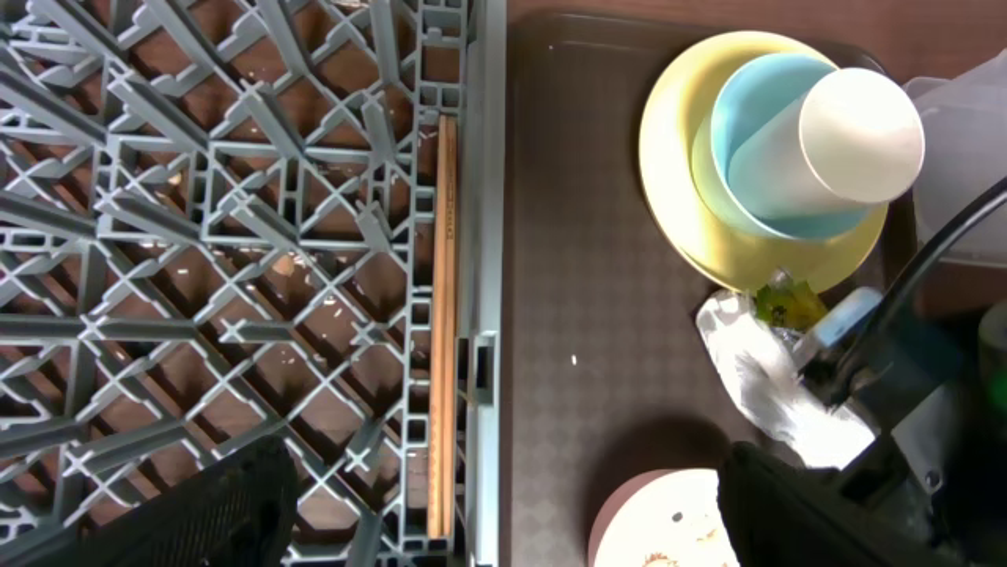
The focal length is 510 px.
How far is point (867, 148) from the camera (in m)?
0.269
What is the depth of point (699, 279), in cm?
34.3
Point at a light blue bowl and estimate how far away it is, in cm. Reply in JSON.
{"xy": [774, 79], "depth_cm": 31.7}
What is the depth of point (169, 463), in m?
0.281
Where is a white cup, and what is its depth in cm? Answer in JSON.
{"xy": [829, 159], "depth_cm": 26.5}
